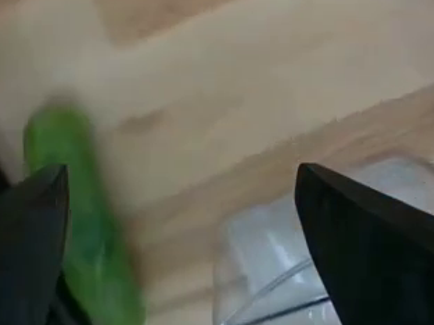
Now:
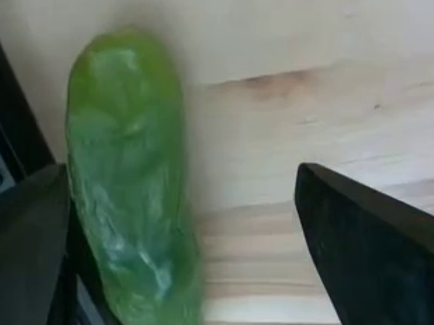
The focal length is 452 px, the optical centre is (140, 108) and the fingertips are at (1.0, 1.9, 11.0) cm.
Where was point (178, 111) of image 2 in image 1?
[90, 150]
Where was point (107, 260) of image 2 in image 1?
[70, 255]
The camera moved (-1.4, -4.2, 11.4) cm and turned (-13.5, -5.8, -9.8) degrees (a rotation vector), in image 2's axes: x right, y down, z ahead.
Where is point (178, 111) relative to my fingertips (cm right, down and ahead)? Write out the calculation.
In image 1: (90, 150)
Lens distortion: small
With the camera's turn undone = (90, 150) rotated by (13.5, 5.8, 9.8) degrees = (138, 38)
Parallax in y = 38 - 111 = -73 px
Pixels from centre = 38 - 108 = -70 px
Depth = (focal length * move down - pixels from centre * move ahead) / parallax = (452 * (-4.2) - (-70) * 11.4) / (-73) = (-1898.4 - (-798)) / (-73) = -1100.4 / (-73) = 15.1 cm
Right of the camera = (x - centre x) * depth / focal length = (178 - 140) * 15.1 / 452 = 1.3 cm
Down from the camera = (y - centre y) * depth / focal length = (111 - 108) * 15.1 / 452 = 0.1 cm
Offset = (right, down, depth) - fingertips = (1.3, 0.1, 15.1) - (1.0, 1.9, 11.0) = (0.3, -1.8, 4.1) cm
Between the fingers? no
